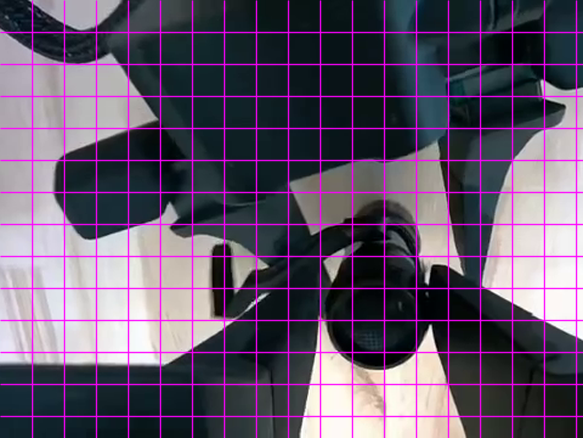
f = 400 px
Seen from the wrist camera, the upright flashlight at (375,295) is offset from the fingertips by 0.004 meters left.
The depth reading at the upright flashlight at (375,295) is 0.097 meters.
